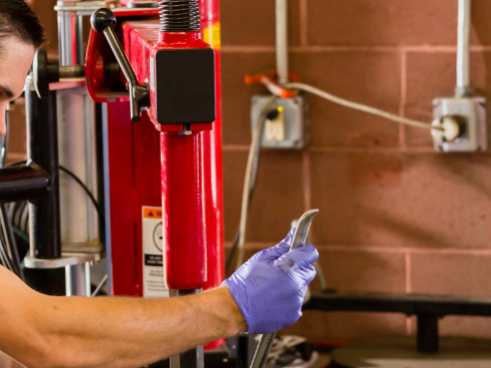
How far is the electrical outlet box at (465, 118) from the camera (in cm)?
480.1
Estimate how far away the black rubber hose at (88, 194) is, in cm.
369.3
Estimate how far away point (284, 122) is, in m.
5.096
